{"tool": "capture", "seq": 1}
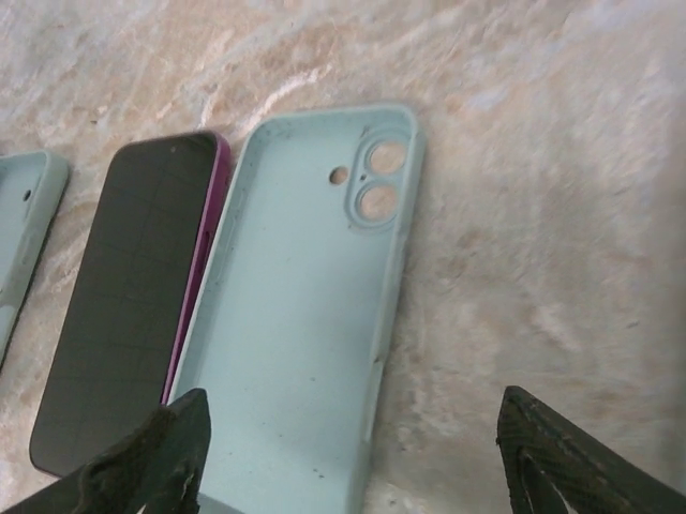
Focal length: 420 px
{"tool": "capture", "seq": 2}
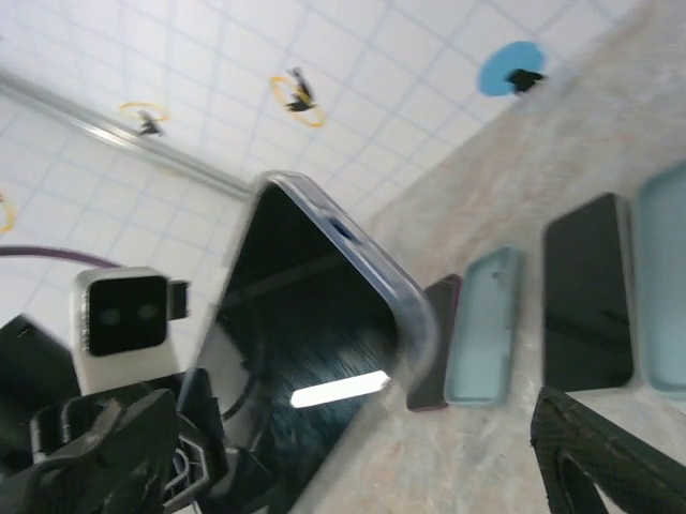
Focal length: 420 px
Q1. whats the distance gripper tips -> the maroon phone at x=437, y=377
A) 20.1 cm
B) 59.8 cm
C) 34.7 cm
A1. C

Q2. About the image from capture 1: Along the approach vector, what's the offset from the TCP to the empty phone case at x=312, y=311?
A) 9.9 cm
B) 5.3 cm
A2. B

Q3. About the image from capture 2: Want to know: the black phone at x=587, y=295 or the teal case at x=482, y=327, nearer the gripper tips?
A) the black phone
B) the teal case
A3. A

